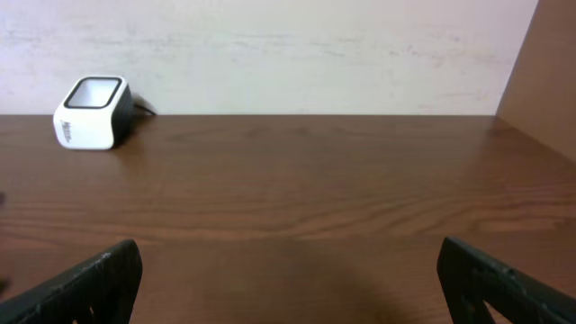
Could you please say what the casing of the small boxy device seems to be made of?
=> It seems to be made of plastic.
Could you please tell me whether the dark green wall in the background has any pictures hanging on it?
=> The wall is actually white rather than dark green, and no pictures are visible on it.
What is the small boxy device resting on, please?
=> A brown wooden tabletop
How long would a straight line from the spot at 383,188 to the white scanner at 90,112 be? Report lengths in cm.
=> 43.0
